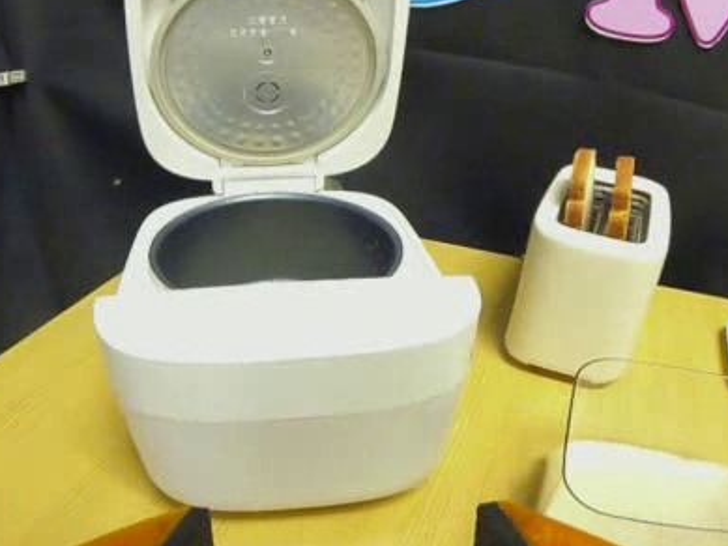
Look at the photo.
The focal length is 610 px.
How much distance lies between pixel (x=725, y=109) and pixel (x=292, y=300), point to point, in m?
The distance is about 0.632 m.
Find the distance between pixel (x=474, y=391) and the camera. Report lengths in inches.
I'd say 20.8 in.
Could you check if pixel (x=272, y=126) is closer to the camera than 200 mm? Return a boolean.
False
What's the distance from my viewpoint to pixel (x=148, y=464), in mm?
352 mm from the camera.
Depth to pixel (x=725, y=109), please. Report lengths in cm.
Around 62.8 cm.
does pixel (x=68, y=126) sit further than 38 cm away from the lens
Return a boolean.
True
